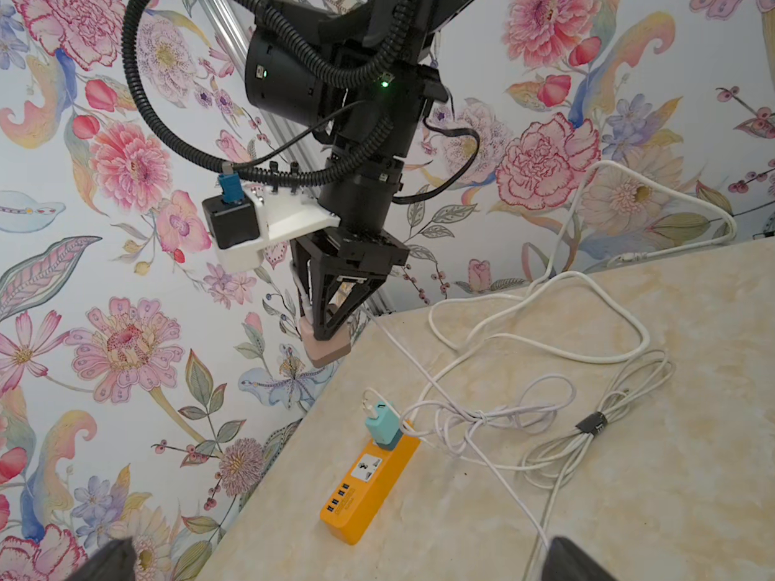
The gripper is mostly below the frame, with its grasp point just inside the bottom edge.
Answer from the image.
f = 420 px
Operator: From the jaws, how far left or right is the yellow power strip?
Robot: 0.019 meters to the right
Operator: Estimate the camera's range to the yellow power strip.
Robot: 0.494 meters
